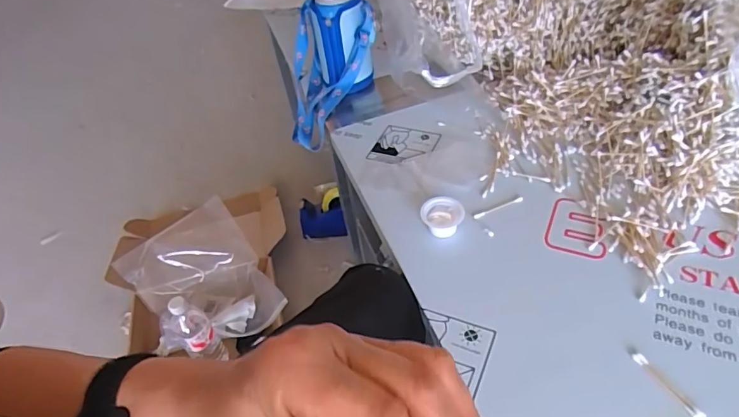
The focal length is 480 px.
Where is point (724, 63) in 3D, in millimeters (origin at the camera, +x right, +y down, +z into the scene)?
(435, -177, 592)

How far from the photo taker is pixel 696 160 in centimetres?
57.1

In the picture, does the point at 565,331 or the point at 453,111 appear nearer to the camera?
the point at 565,331

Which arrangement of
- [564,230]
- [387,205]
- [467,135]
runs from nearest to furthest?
[564,230] < [387,205] < [467,135]

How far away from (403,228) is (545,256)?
17.9cm

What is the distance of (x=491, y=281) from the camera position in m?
0.56

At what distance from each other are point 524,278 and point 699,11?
1.364ft

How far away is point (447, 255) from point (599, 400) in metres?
0.23

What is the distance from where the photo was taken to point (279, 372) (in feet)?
0.59

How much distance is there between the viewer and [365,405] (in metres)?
0.17

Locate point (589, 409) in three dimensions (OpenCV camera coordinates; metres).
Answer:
(0.206, 0.188, 0.440)

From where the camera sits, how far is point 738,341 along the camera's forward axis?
470mm

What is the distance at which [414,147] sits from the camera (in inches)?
29.26

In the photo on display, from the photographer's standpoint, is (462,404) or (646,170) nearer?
(462,404)

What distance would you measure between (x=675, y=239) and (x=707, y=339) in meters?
0.13

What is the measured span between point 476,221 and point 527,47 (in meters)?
0.35

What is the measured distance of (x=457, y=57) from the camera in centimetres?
84.0

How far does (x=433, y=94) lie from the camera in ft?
2.70

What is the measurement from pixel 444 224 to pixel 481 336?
149 millimetres

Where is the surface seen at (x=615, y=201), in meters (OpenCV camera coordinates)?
(0.313, -0.008, 0.608)

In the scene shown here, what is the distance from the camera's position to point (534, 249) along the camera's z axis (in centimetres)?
57.9

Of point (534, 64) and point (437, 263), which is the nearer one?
point (437, 263)

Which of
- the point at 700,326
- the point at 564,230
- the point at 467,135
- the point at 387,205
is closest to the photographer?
the point at 700,326
